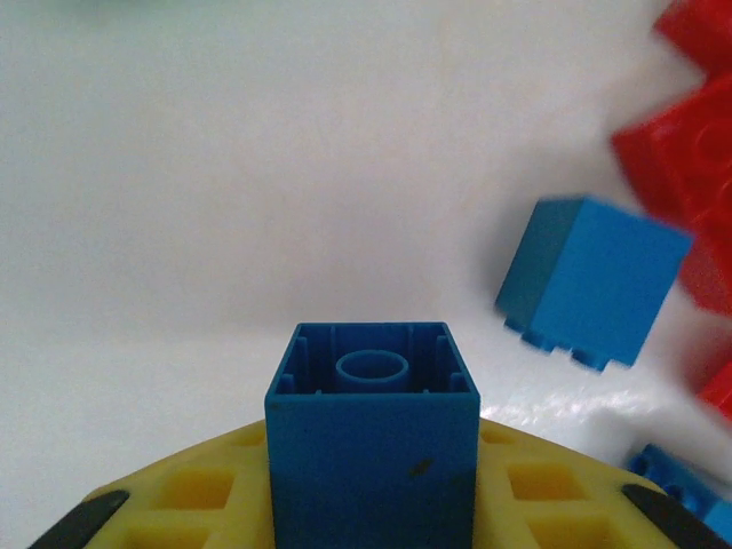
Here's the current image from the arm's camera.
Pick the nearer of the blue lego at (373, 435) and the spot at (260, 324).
The blue lego at (373, 435)
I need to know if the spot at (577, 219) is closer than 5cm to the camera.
No
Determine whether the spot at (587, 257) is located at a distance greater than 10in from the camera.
No
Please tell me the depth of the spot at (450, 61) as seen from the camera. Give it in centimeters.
About 13.9cm
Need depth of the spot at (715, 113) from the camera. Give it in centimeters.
About 12.2cm
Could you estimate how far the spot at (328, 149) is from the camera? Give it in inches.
About 5.6in
